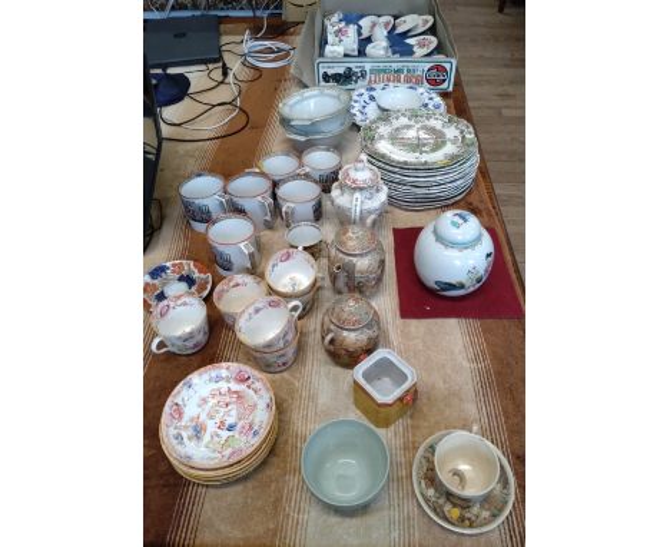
Can you tell if the red cloth mat is closer to the camera than the saucer located at (454, 504)?
No
Distance of the decorative plate with floral border located at (218, 415) from the lens, in mm?
In this image, the depth of the decorative plate with floral border located at (218, 415) is roughly 903 mm.
How far does the spot at (186, 5) lie from the point of view of this shot, in mm?
The distance between the lens and the spot at (186, 5) is 1993 mm.
Who's farther from the camera here, the pale blue bowl located at (345, 464) or the blue and white plate located at (372, 110)?
Between the pale blue bowl located at (345, 464) and the blue and white plate located at (372, 110), the one lying at greater depth is the blue and white plate.
What's the depth of the spot at (259, 347) in this frame, in mm?
The spot at (259, 347) lies at roughly 932 mm from the camera.
